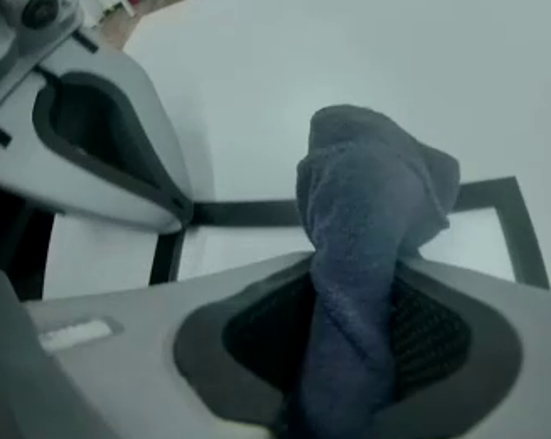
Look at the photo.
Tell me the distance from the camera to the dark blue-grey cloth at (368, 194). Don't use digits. Ninety-two millimetres
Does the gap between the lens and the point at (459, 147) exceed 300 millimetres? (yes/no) No
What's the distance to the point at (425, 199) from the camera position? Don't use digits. Ninety-six millimetres
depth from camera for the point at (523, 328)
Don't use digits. Forty-four millimetres
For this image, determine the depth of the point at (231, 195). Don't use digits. One hundred sixty millimetres
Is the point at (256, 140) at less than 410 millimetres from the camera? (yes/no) Yes
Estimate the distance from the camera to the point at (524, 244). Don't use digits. Ninety-three millimetres
